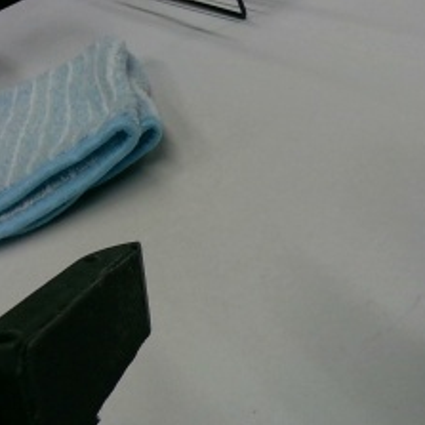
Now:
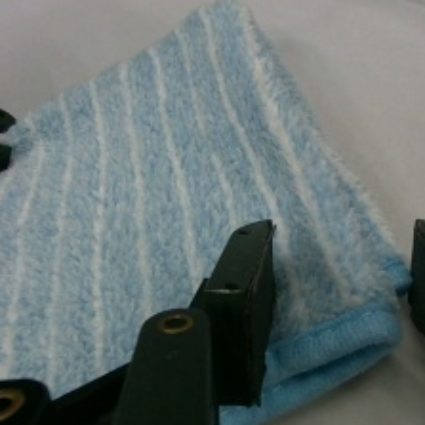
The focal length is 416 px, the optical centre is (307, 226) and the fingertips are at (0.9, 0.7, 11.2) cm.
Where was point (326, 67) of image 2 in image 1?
[168, 71]
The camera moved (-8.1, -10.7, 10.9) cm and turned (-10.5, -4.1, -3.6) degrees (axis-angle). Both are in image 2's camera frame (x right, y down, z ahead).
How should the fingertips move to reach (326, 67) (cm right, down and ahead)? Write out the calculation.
In image 1: (168, 71)
Lens distortion: small
With the camera's turn undone = (168, 71) rotated by (10.5, 4.1, 3.6) degrees = (202, -27)
Parallax in x = 202 − 326 = -124 px
Pixels from centre = 202 − 307 = -105 px
Depth = (focal length × move right − pixels from centre × move ahead) ÷ parallax = (416 × (-8.1) − (-105) × 10.9) ÷ (-124) = (-3369.6 − (-1144.5)) ÷ (-124) = -2225.1 ÷ (-124) = 17.9 cm
Right of the camera = (x − centre x) × depth ÷ focal length = (326 − 307) × 17.9 ÷ 416 = 0.8 cm
Down from the camera = (y − centre y) × depth ÷ focal length = (67 − 226) × 17.9 ÷ 416 = -6.8 cm
From the fingertips = (right, down, depth) − fingertips = (0.8, -6.8, 17.9) − (0.9, 0.7, 11.2) = (-0.1, -7.5, 6.7) cm
Would closing now pinch that exact spot? no
